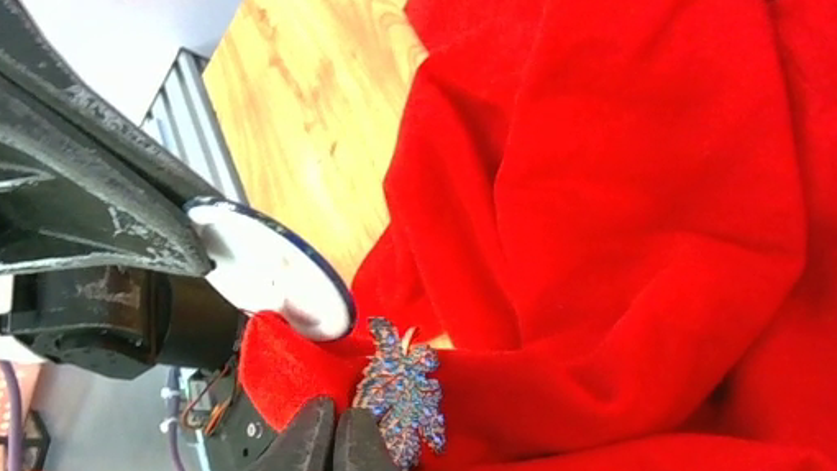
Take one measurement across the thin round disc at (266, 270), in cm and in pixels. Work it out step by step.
Actual size ≈ 3.9 cm
Endpoints: (191, 220), (352, 328)
Size in the image = √((352 − 191)² + (328 − 220)²) = 194 px
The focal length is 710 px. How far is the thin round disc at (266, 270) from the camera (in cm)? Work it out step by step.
Depth = focal length × actual size / size in the image = 710 × 3.9 / 194 = 14.3 cm
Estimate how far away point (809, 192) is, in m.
0.224
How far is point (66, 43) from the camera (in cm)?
62.0
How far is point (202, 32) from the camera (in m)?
0.650
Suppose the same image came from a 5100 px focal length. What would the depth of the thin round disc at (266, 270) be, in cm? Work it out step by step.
Depth = focal length × actual size / size in the image = 5100 × 3.9 / 194 = 102.5 cm
